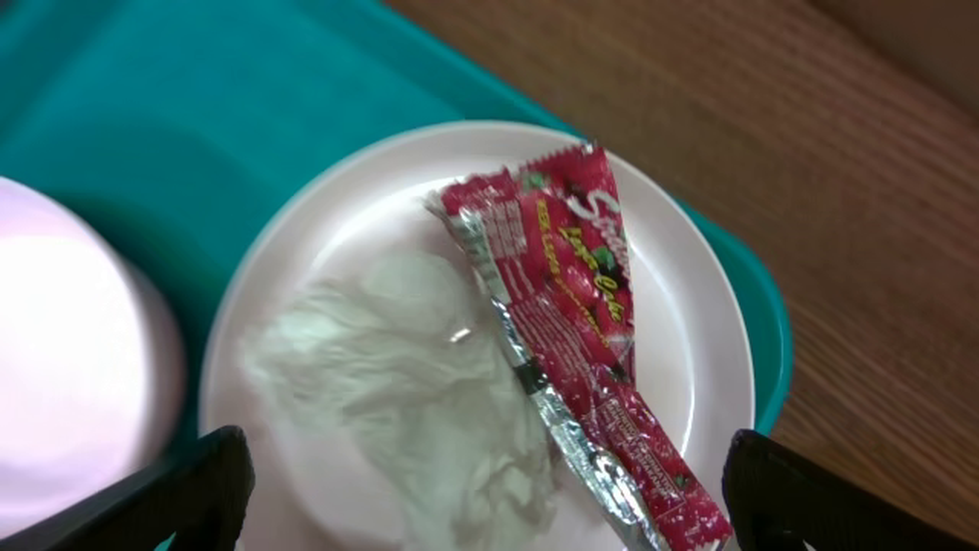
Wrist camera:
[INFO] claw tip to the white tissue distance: 9.3 centimeters
